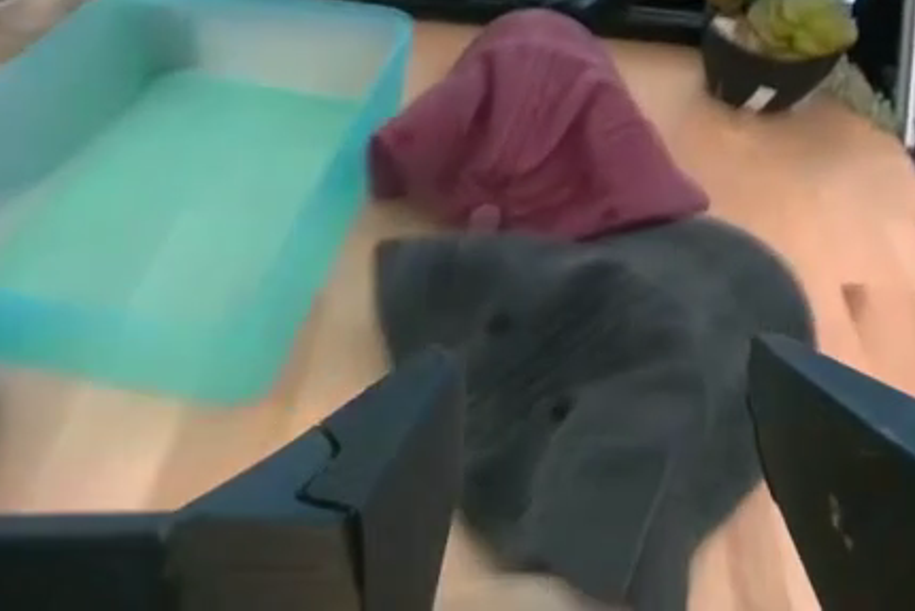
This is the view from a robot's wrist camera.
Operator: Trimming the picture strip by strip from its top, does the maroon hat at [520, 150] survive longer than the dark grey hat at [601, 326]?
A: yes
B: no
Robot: B
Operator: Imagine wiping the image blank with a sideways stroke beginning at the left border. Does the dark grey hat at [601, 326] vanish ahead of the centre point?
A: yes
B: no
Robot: B
